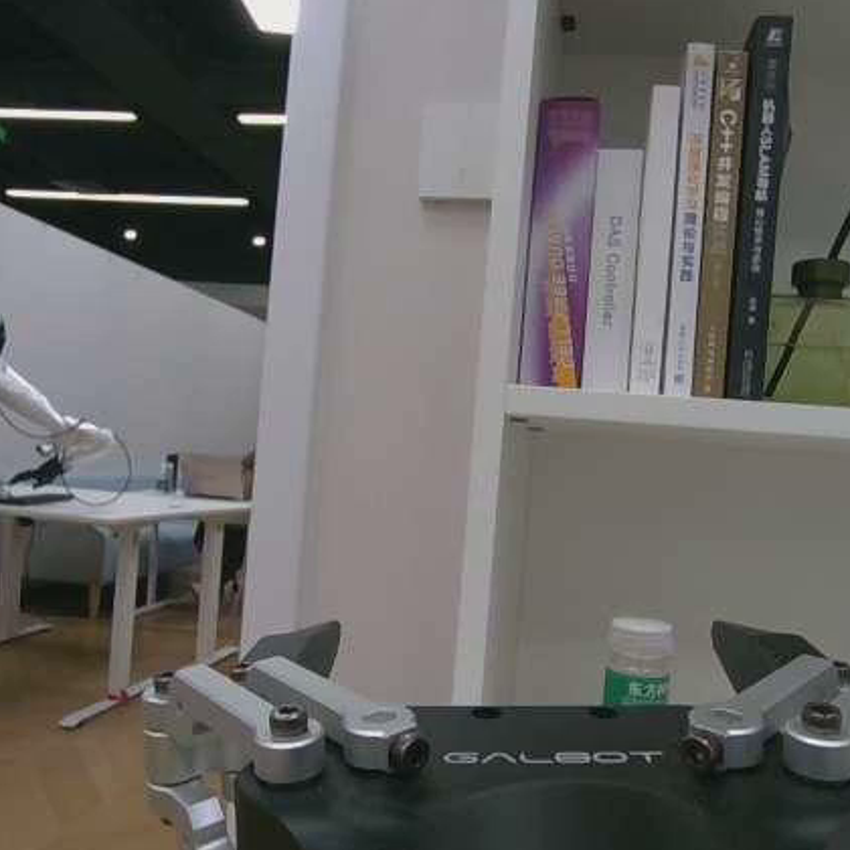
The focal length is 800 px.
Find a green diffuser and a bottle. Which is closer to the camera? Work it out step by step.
Green diffuser: pixel (828, 336), depth ≈ 56.6 cm
Bottle: pixel (642, 646), depth ≈ 48.7 cm
Depths: 48.7 < 56.6
Answer: bottle
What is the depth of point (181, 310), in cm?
534.7
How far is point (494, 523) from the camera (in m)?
0.48
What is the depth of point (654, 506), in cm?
70.2
